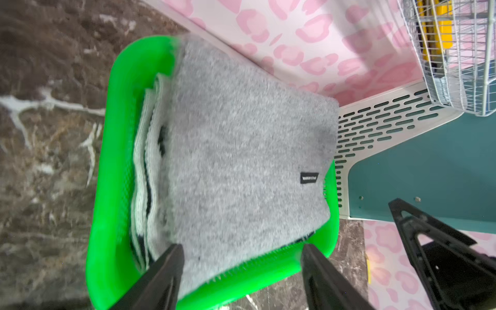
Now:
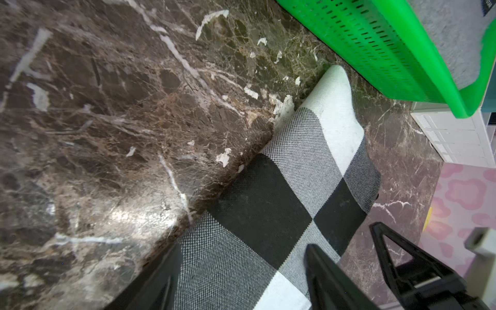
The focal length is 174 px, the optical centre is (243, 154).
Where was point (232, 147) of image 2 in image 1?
out of view
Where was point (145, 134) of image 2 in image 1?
out of view
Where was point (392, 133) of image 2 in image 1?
hidden
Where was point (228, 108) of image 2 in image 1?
out of view
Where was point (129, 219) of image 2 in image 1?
out of view
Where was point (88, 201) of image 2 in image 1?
out of view
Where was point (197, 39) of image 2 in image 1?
out of view
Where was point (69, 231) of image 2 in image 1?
out of view
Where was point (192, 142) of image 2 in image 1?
out of view
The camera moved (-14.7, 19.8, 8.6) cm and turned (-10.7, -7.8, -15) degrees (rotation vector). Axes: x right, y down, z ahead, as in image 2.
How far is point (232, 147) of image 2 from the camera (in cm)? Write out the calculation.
Match in image 1: out of view, so can't triangulate
Depth by eye ≈ 17.9 cm
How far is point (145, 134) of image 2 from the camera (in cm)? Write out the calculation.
Match in image 1: out of view, so can't triangulate
Depth by eye ≈ 14.0 cm
